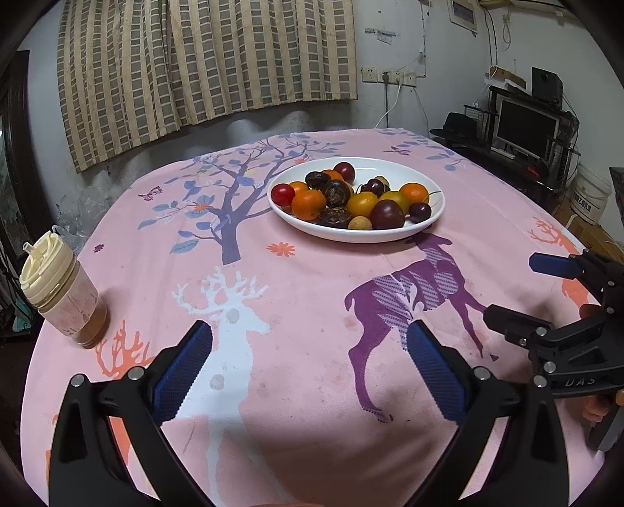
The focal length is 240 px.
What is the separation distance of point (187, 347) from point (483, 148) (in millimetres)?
1323

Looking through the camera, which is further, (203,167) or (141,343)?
(203,167)

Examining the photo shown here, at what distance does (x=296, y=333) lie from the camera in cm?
19.6

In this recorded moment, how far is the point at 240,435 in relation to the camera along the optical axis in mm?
129

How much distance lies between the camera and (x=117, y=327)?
0.646 feet

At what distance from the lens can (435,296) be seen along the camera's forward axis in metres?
0.210

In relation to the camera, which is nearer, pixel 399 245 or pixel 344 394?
pixel 344 394

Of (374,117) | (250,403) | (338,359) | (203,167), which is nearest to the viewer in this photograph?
(250,403)

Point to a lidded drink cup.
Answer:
(62,289)

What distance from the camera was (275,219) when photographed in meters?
0.329

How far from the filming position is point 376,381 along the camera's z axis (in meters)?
0.158

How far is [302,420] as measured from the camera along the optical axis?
13.9cm

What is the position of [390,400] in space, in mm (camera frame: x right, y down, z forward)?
(59, 104, 144)

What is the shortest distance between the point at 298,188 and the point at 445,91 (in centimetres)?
141.2

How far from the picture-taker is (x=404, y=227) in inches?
9.27

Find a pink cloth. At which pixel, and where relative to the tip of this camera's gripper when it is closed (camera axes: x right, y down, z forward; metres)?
[312, 296], offset (0.004, 0.003, 0.094)

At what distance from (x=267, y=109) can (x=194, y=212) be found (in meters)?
0.836

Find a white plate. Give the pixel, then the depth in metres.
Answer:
[398,172], 0.390 metres

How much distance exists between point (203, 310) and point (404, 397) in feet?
0.642

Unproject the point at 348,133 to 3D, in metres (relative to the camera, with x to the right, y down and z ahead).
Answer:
(0.120, -0.371, 0.653)
